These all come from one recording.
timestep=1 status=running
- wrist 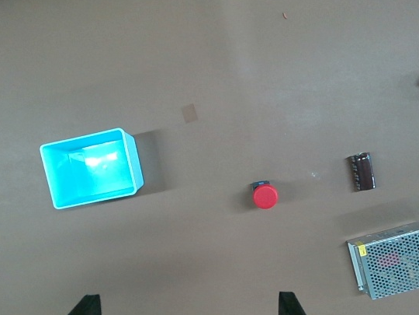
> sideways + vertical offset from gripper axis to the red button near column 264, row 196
right by 95 millimeters, up by 19 millimeters
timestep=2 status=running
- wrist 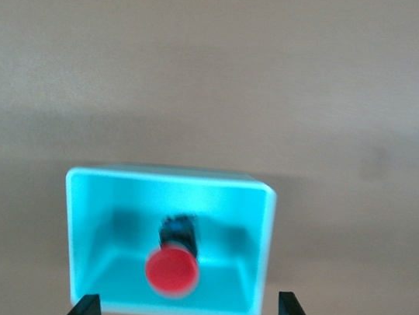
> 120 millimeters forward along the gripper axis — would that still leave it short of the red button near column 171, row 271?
no
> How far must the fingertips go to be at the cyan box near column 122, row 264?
140 millimeters
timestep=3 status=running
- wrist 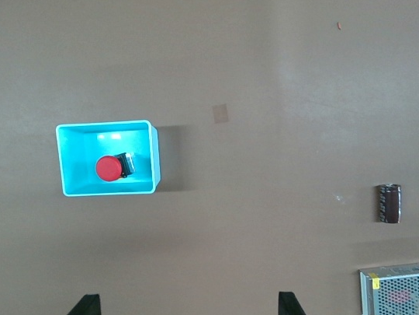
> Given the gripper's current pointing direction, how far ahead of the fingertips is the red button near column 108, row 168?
285 millimeters
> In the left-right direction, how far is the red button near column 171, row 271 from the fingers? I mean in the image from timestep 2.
left by 18 millimeters
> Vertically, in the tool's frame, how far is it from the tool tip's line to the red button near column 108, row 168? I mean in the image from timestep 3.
up by 64 millimeters
